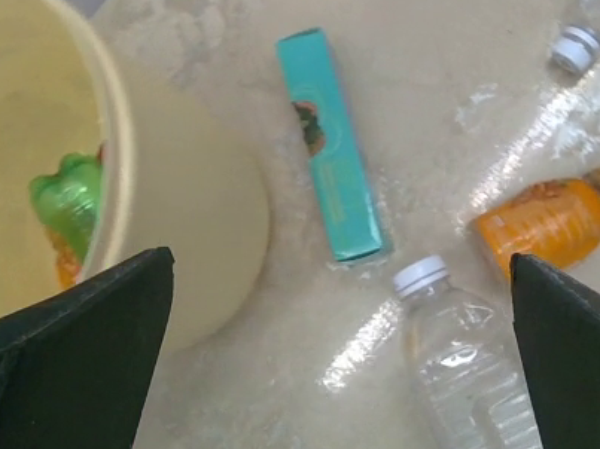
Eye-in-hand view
lateral correction for the orange bottle at column 559, row 220 = right
sideways offset of the green bottle at column 66, row 198 from fingertips (centimetres; count right as positive) = -20.5
range to the teal box at column 347, row 202 from gripper tips (centimetres) = 28.7
